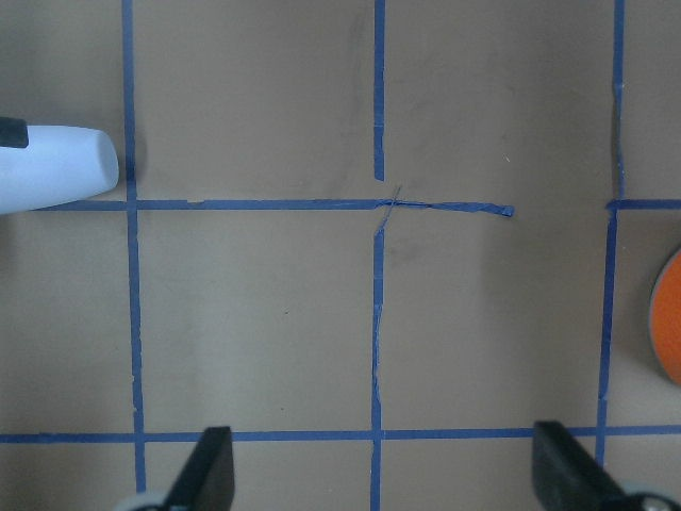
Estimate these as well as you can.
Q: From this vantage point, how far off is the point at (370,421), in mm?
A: 509 millimetres
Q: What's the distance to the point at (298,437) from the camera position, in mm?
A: 508 millimetres
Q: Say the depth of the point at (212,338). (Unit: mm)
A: 498 millimetres
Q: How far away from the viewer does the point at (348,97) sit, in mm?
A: 481 millimetres
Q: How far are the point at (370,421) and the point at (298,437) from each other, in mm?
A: 76 millimetres
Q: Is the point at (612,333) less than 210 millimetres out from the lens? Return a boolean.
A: False
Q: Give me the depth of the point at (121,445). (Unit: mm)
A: 505 millimetres
